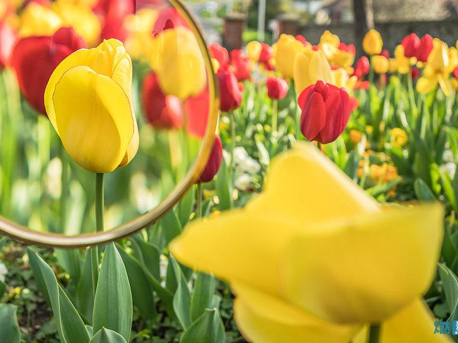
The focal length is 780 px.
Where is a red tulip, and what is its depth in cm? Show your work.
Pixel: (41, 62)
Edge pixels: (22, 94), (65, 26)
Span in the image = √((65 - 22)² + (94 - 26)²) = 80 px
Real span ≈ 4.1 cm
Depth = focal length · real span / span in the image = 780 · 4.1 / 80 = 40.0 cm
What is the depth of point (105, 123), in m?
0.352
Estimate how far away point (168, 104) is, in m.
0.396
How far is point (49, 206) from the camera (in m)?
0.393
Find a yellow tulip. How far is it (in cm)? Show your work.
Pixel: (94, 107)
Edge pixels: (89, 49), (101, 172)
Span in the image = √((101 - 89)² + (172 - 49)²) = 124 px
Real span ≈ 5.6 cm
Depth = focal length · real span / span in the image = 780 · 5.6 / 124 = 35.2 cm
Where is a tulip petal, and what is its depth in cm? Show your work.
Pixel: (363, 263)
Edge pixels: (285, 291), (441, 236)
Span in the image = √((441 - 285)² + (291 - 236)²) = 165 px
Real span ≈ 5.0 cm
Depth = focal length · real span / span in the image = 780 · 5.0 / 165 = 23.6 cm
